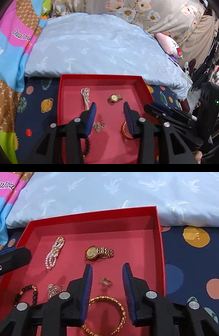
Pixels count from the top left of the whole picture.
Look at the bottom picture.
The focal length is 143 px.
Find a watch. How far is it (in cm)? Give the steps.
Position in the image: (98, 252)
Edges: (85, 253), (113, 253)
Size in the image = 113 - 85 = 28 px
Actual size: about 4.4 cm
Depth = focal length * actual size / size in the image = 143 * 4.4 / 28 = 22.5 cm
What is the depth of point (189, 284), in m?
0.155
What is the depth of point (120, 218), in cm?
21.8
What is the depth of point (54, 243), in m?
0.262
